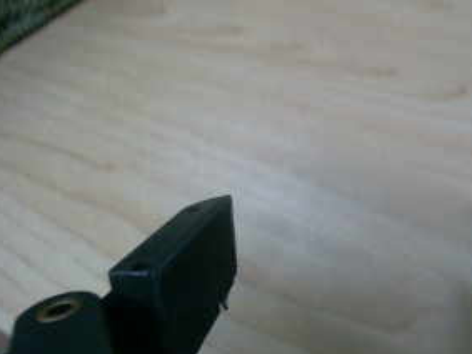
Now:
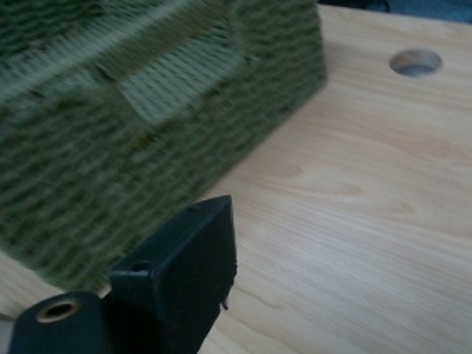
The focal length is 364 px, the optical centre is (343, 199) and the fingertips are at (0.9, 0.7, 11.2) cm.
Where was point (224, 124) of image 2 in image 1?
out of view
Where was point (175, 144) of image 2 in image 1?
out of view
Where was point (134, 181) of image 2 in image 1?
out of view
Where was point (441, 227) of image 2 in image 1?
[341, 65]
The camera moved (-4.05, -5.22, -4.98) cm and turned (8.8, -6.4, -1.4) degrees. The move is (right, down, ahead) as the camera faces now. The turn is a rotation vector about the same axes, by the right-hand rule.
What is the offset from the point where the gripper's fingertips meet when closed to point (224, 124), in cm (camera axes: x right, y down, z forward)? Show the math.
In image 1: out of view, so can't triangulate
Depth by eye: about 25.5 cm
Right of the camera = (x - centre x) * depth / focal length = (224 - 343) * 25.5 / 364 = -8.3 cm
Down from the camera = (y - centre y) * depth / focal length = (124 - 199) * 25.5 / 364 = -5.3 cm
Offset = (right, down, depth) - fingertips = (-8.3, -5.3, 25.5) - (0.9, 0.7, 11.2) = (-9.2, -6.0, 14.3) cm
Between the fingers? no
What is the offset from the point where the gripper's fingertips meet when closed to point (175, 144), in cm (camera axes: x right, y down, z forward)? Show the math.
In image 1: out of view, so can't triangulate
Depth by eye: about 22.9 cm
Right of the camera = (x - centre x) * depth / focal length = (175 - 343) * 22.9 / 364 = -10.6 cm
Down from the camera = (y - centre y) * depth / focal length = (144 - 199) * 22.9 / 364 = -3.5 cm
Offset = (right, down, depth) - fingertips = (-10.6, -3.5, 22.9) - (0.9, 0.7, 11.2) = (-11.5, -4.2, 11.7) cm
Between the fingers? no
